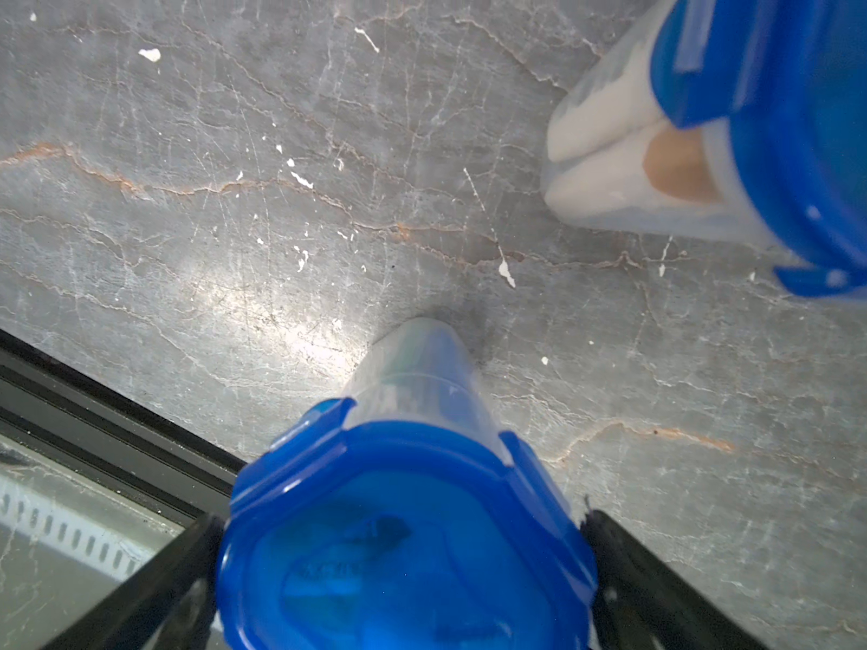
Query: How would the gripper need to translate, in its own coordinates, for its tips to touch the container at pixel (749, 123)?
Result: 0.055 meters right; 0.089 meters up; 0.004 meters forward
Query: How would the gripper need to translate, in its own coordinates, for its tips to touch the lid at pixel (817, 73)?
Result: 0.062 meters right; 0.095 meters up; 0.003 meters forward
